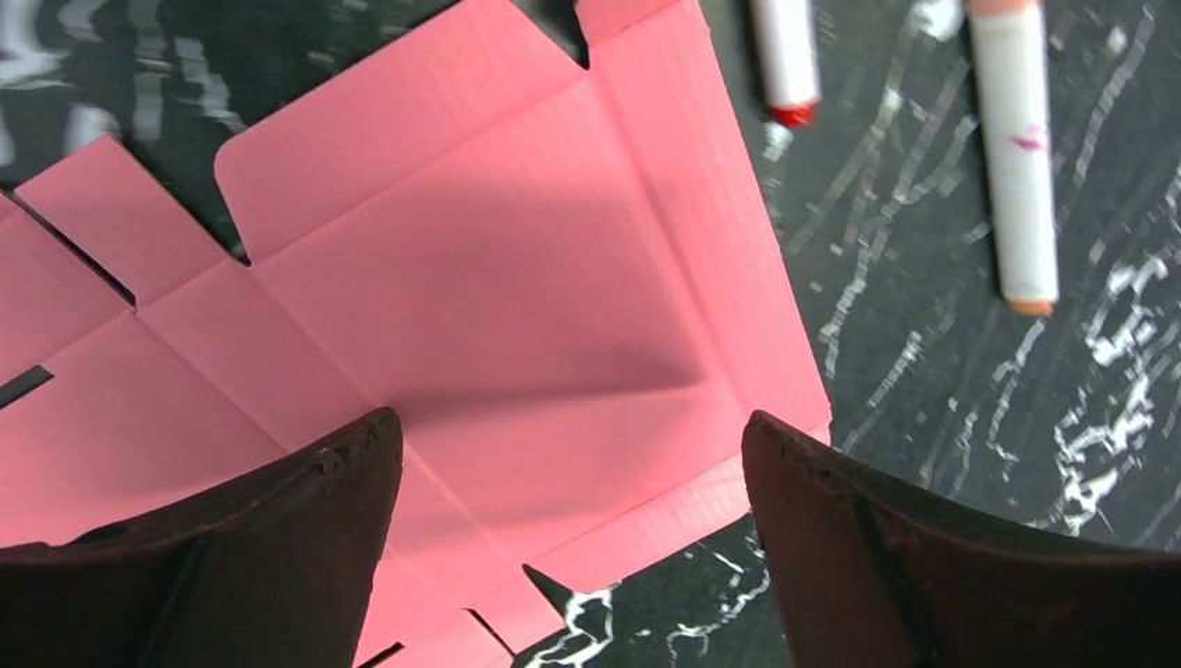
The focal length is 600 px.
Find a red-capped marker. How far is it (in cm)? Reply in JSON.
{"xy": [784, 35], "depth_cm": 12.0}
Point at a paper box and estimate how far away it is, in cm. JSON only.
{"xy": [514, 279], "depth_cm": 13.8}
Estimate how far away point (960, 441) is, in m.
0.215
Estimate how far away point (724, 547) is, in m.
0.208
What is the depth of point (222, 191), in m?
0.115
